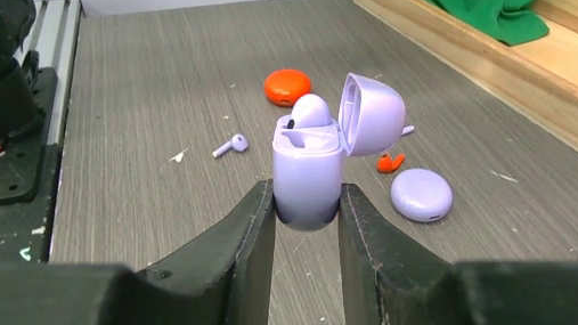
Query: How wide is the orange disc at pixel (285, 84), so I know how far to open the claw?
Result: About 47 millimetres.
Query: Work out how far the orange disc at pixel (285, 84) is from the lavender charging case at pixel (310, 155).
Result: About 345 millimetres.
